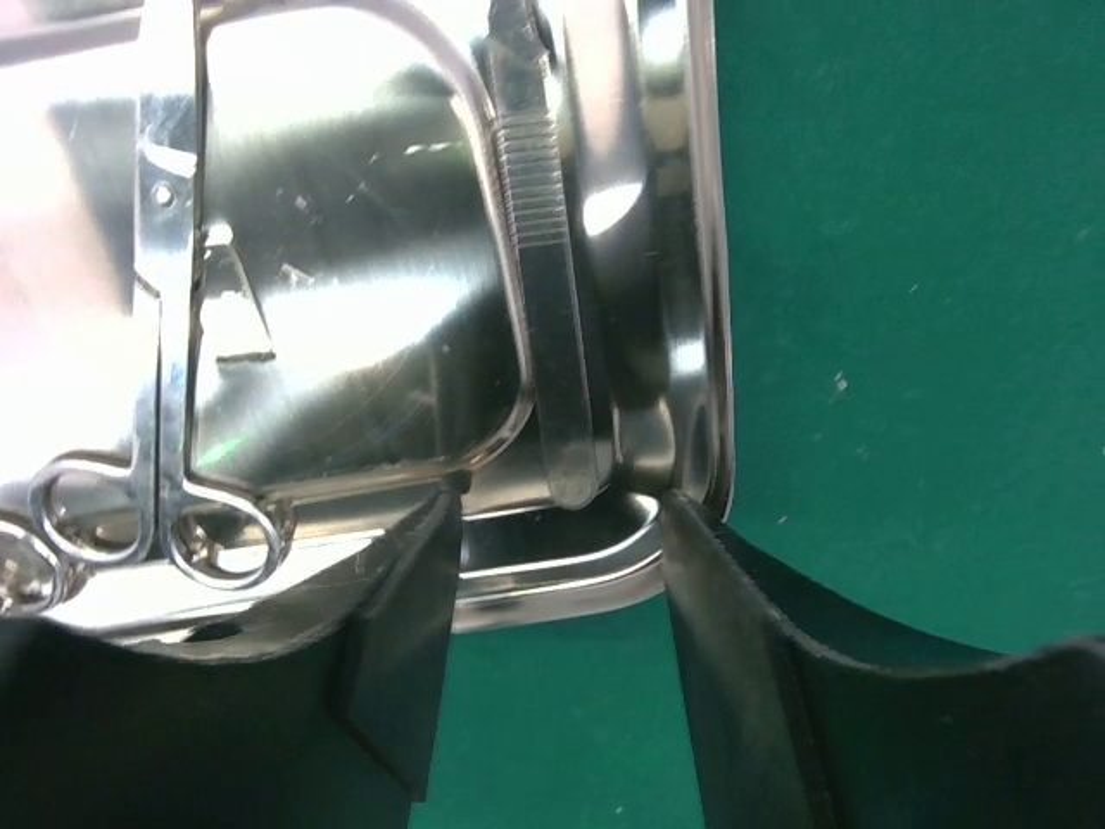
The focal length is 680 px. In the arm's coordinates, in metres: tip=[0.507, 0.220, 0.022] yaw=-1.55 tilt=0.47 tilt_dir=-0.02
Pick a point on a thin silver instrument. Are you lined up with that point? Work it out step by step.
Thin silver instrument: pixel (159, 484)
Where the gripper would land: (559, 500)
Error right in the picture ~ -0.088 m
Error up in the picture ~ 0.005 m
Picture right, in the arm's axes = (cos(yaw), sin(yaw)) = (cos(-1.55), sin(-1.55)) = (0.021, -1.000)
Picture up, in the arm's axes = (-sin(yaw), cos(yaw)) = (1.000, 0.021)
Move = error right * picture right + error up * picture up = -0.088 * (0.021, -1.000) + 0.005 * (1.000, 0.021) = (0.003, 0.088) m
Target = tip + move = (0.507, 0.220) + (0.003, 0.088) = (0.510, 0.308) m
Distance to move = sqrt(0.003**2 + 0.088**2) = 0.088 m
Lined up (within 0.02 m)? 0.088 >= 0.02, so no
